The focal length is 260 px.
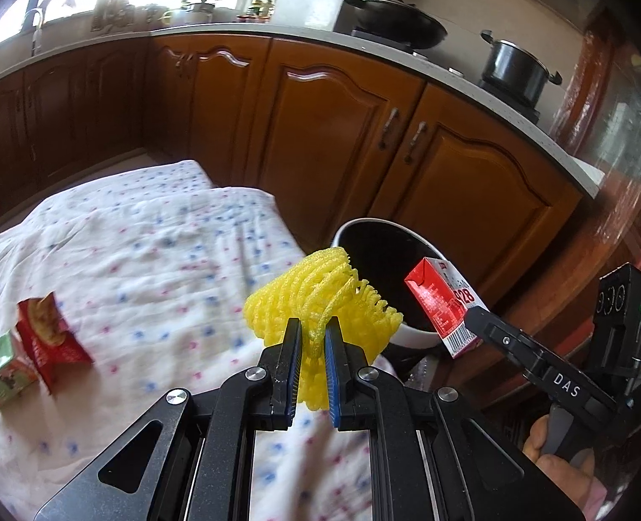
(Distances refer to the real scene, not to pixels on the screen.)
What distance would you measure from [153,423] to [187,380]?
15.2 centimetres

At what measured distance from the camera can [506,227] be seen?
496 mm

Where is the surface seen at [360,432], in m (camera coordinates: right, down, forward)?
(0.035, 0.145, 0.183)

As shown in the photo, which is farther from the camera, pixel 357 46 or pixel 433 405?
pixel 357 46

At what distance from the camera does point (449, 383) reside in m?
0.687

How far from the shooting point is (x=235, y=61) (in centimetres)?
62.5

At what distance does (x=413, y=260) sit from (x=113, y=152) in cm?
155.3

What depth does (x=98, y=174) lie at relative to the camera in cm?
97.3

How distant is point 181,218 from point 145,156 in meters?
1.358

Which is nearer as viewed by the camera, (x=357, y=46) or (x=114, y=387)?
(x=114, y=387)

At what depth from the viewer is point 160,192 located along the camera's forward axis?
0.403 metres

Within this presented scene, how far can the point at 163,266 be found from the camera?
24.0cm

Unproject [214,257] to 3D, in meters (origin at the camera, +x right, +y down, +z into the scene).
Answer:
(-0.119, -0.003, 0.273)

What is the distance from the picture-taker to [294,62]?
549mm

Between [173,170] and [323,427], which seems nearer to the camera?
[323,427]

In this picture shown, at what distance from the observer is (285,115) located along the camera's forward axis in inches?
25.84

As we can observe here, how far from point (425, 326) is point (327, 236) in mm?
492

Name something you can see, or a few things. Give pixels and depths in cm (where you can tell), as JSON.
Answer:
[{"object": "red snack packet", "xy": [49, 331]}, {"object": "yellow foam fruit net", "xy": [322, 298]}, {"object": "cloth-covered bench", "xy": [153, 234], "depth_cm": 26.1}, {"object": "green carton", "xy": [2, 373]}, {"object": "wooden cabinets", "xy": [469, 171], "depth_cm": 49.0}]
